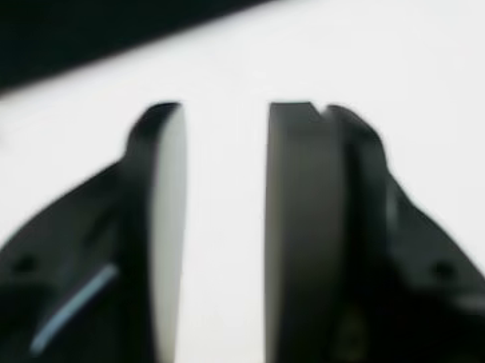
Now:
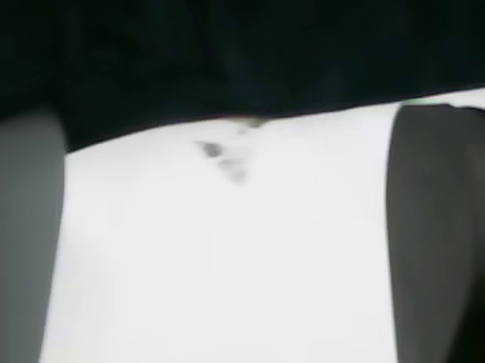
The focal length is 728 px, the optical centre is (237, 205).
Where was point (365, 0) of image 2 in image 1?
out of view
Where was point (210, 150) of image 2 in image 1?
out of view
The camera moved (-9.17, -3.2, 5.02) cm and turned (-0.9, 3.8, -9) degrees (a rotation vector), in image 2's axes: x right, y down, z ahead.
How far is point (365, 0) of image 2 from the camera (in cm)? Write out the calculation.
Match in image 1: out of view, so can't triangulate
Depth by eye ≈ 18.3 cm
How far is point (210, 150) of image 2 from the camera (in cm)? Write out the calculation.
Match in image 1: out of view, so can't triangulate
Depth by eye ≈ 18.1 cm
